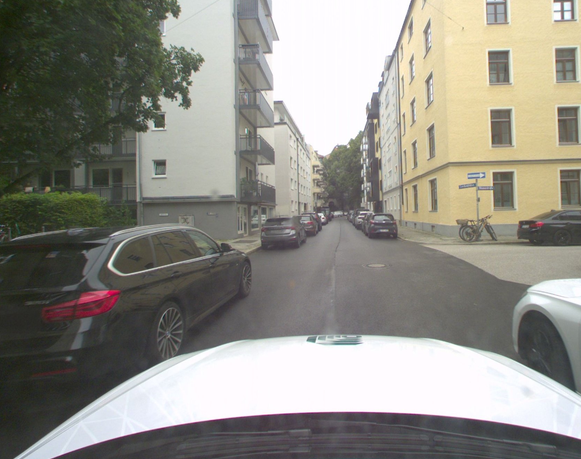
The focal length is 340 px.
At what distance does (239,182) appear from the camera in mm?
20504

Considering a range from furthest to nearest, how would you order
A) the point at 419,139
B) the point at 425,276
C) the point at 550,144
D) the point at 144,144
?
the point at 419,139
the point at 144,144
the point at 550,144
the point at 425,276

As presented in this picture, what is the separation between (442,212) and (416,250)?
7.84m

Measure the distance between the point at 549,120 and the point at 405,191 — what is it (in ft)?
43.8

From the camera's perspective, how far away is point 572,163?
15.8 metres

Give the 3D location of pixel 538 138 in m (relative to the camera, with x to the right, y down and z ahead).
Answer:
(13.04, -4.66, 16.03)

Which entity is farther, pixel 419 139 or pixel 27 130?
pixel 419 139

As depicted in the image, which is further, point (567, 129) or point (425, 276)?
point (567, 129)

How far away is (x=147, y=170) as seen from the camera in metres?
20.5

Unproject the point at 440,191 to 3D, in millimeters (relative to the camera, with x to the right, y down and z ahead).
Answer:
(8701, -2116, 18512)

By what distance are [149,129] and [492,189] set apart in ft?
46.6

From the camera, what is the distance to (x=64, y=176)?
2683 centimetres

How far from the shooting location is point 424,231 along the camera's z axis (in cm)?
2143

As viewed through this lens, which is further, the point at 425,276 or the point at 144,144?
the point at 144,144

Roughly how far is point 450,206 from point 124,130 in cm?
1502

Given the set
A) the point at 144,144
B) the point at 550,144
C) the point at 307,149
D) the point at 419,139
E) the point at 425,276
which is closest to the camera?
the point at 425,276

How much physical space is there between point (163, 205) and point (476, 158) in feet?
57.4

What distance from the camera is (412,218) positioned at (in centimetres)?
2578

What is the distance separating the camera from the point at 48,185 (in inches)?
930

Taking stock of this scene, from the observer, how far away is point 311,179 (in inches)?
2645

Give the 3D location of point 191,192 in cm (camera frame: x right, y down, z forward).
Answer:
(-560, -214, 2021)

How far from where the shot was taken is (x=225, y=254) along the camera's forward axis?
18.2 feet

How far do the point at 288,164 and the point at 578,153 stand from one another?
98.6ft
